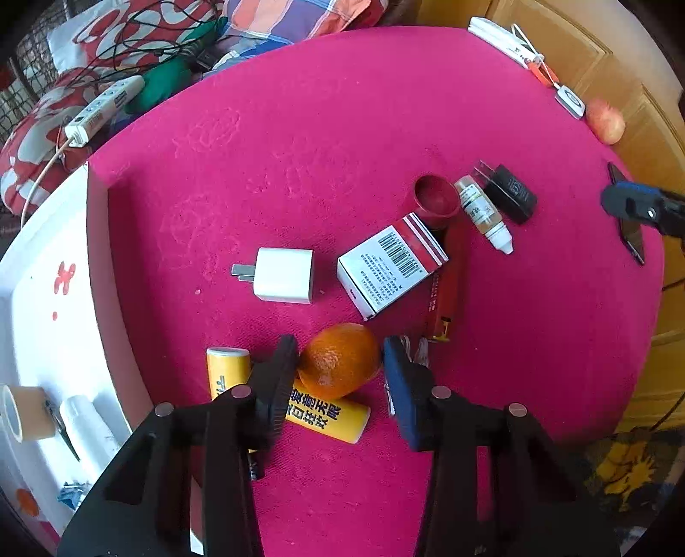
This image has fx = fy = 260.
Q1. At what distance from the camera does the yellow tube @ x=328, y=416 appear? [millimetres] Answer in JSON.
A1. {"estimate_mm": 127}

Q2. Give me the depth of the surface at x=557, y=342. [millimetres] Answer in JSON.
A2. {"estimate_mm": 155}

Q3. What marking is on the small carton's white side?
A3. a barcode

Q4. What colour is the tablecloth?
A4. bright pink

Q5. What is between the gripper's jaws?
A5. an orange

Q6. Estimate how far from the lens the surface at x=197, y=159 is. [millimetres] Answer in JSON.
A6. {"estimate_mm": 177}

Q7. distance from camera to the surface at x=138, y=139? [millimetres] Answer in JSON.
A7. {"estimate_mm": 184}

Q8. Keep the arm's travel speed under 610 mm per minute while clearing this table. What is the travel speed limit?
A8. The travel speed limit is 610 mm per minute.

